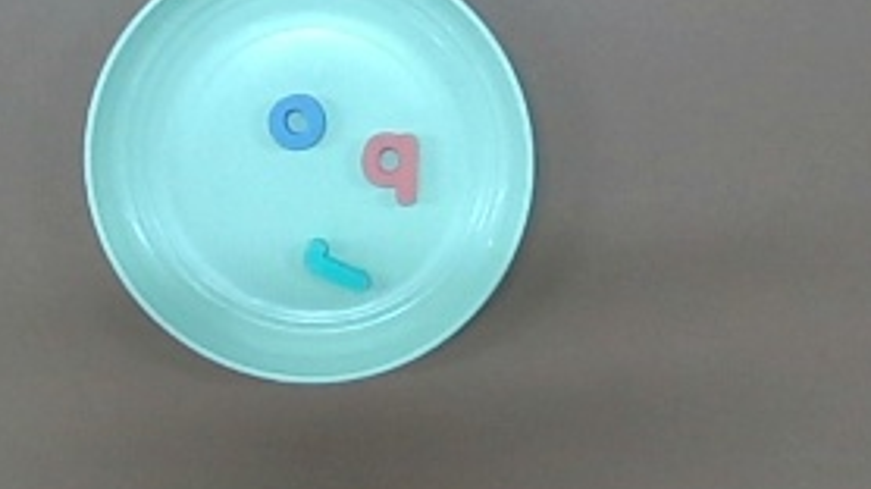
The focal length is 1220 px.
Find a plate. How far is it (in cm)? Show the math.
Position in the image: (305, 120)
Endpoints: (86, 161), (534, 161)
Size in the image = 534 − 86 = 448 px
Physical size ≈ 19.7 cm
Depth = focal length × physical size ÷ size in the image = 1220 × 19.7 ÷ 448 = 53.6 cm
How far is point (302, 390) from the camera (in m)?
0.58
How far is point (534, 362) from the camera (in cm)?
57.5
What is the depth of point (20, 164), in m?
0.56
